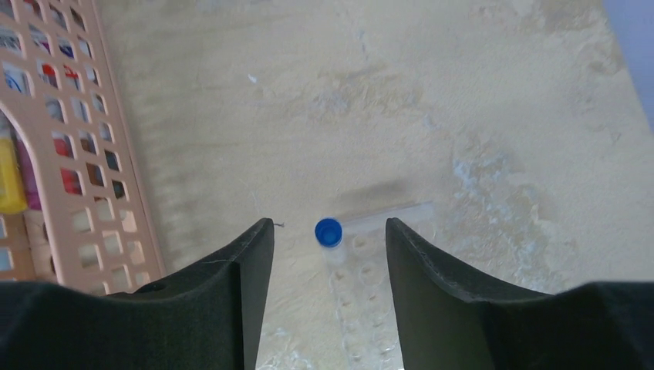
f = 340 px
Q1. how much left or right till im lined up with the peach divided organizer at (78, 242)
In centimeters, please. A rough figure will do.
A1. 12 left

